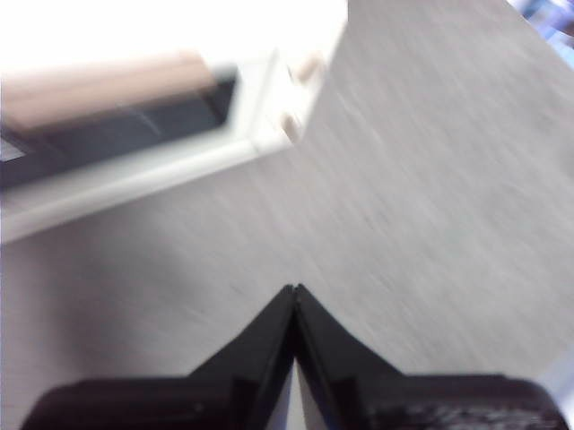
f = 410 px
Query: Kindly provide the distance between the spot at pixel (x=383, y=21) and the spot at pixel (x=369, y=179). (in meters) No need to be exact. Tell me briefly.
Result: My estimate is 0.33 metres.
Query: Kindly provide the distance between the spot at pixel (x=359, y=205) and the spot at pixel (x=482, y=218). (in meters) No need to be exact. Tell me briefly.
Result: My estimate is 0.18 metres.
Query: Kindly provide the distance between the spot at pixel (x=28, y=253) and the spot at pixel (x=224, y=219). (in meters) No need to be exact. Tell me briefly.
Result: My estimate is 0.19 metres.
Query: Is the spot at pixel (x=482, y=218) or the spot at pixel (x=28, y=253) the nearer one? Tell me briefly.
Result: Looks like the spot at pixel (x=28, y=253).
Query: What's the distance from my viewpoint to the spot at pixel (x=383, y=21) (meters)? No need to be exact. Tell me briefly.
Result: The spot at pixel (x=383, y=21) sits about 0.70 metres away.
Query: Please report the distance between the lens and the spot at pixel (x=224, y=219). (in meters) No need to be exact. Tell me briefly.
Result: Somewhere near 0.46 metres.
